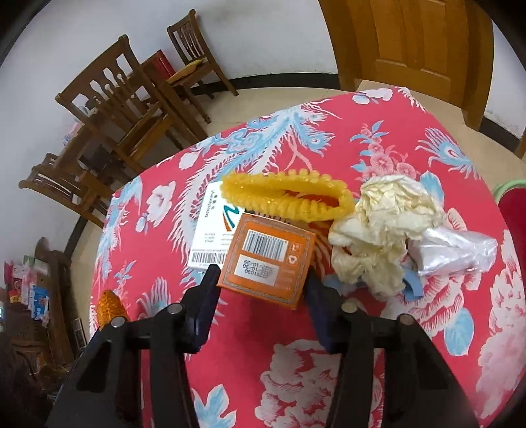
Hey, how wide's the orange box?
~4.2 cm.
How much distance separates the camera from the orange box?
~10.3 cm.
